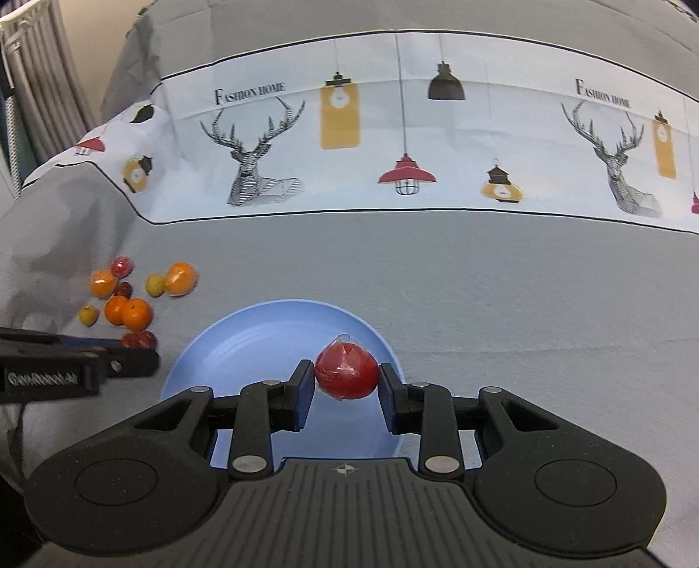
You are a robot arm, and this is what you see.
### Determine the distance from the red wrapped fruit at (346, 370) to the blue plate at (245, 350). Give it in centimeters.
17.9

### Please tell me the depth of the red wrapped fruit at (346, 370) as seen from the camera. Give it in centimeters.
13.6

### For this photo, is the point at (499, 111) or the blue plate at (245, 350) closer to the camera?
blue plate at (245, 350)

### Tell me the distance from the camera to the point at (385, 433). Give it in centimeters.
21.6

